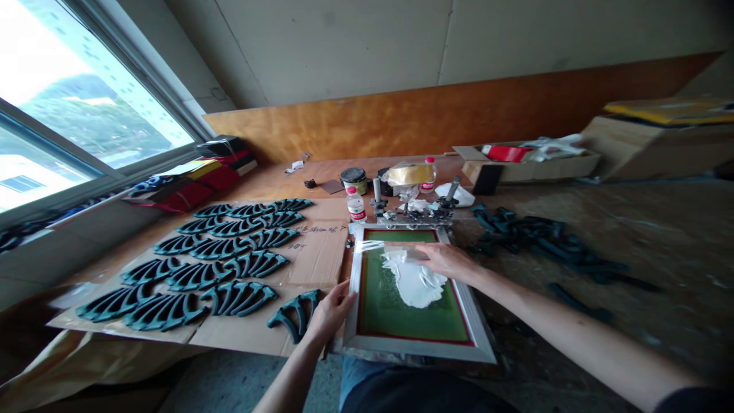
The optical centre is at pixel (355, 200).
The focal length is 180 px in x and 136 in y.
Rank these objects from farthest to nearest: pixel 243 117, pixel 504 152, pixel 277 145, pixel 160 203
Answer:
pixel 277 145 > pixel 243 117 > pixel 160 203 > pixel 504 152

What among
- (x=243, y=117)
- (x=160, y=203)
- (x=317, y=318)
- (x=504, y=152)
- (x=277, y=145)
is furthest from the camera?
(x=277, y=145)

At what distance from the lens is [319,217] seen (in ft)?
2.61

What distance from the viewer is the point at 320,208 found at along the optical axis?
33.43 inches

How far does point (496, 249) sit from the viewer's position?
21.61 inches

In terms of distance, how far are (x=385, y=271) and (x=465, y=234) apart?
36.2cm

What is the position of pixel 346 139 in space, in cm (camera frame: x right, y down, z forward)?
(-6.0, -56.1, 121.0)

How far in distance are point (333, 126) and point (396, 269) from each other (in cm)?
113.4

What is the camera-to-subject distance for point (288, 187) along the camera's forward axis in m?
1.09

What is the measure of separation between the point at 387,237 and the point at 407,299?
213 millimetres

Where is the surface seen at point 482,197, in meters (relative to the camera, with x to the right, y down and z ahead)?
(0.576, -0.020, 0.792)

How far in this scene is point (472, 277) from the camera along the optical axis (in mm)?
286

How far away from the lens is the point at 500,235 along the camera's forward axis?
590 mm

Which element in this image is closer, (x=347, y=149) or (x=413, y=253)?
(x=413, y=253)

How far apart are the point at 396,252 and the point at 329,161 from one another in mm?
1125

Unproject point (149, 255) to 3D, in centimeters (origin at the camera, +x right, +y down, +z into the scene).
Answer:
(-84.2, 29.4, 71.6)

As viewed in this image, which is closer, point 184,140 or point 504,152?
point 504,152

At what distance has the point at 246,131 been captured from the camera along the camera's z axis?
126.0 cm

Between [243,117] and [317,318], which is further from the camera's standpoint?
[243,117]

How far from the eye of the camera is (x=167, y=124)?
1.31m

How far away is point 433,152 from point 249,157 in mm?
1451

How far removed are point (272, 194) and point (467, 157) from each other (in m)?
1.04

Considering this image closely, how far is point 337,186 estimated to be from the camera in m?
1.02
